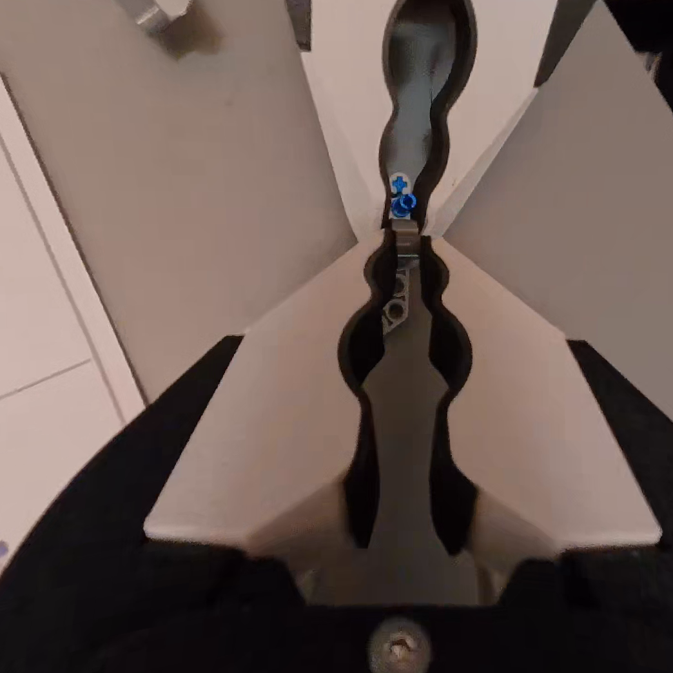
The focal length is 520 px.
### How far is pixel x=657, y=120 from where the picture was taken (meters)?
I'd estimate 0.193 m.

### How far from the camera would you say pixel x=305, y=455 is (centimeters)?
Looks like 7.7 cm.

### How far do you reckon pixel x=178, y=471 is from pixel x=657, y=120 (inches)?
Just about 8.7 in.

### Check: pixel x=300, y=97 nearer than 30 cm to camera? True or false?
true

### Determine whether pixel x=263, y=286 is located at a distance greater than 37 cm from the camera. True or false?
false

